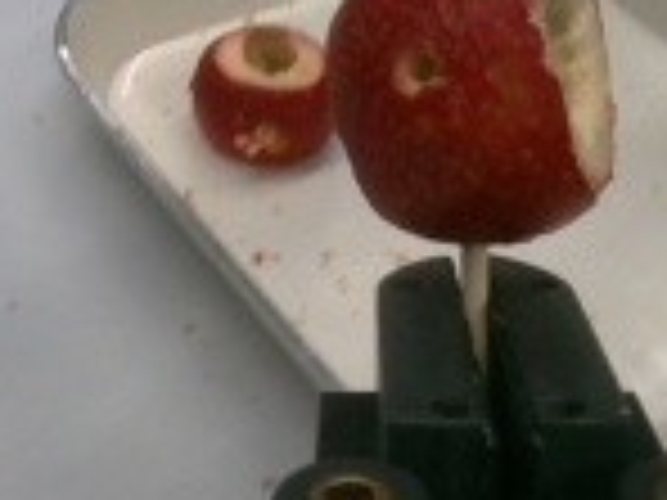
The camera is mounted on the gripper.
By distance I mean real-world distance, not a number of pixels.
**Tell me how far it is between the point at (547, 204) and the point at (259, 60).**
12.4cm

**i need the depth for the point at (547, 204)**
8.1cm

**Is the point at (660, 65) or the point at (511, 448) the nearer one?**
the point at (511, 448)

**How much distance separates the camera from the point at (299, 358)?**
14.8cm

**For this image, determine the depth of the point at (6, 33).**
21.8cm

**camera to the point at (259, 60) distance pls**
19.6cm

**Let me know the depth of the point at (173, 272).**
17.9cm

